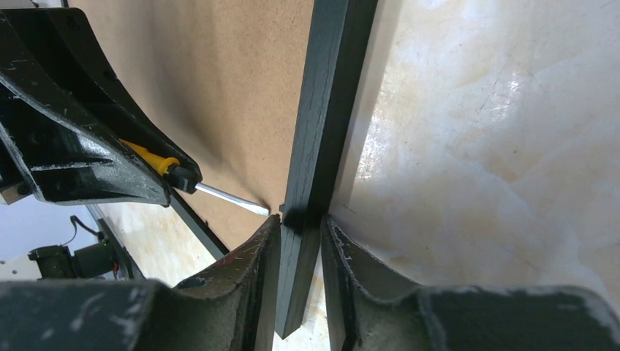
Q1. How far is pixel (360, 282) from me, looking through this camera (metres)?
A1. 0.073

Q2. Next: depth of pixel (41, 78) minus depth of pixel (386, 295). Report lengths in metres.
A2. 0.094

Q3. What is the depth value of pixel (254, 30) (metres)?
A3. 0.143

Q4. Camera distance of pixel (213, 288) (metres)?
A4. 0.066

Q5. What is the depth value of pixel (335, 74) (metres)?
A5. 0.110

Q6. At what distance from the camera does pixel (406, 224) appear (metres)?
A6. 0.120

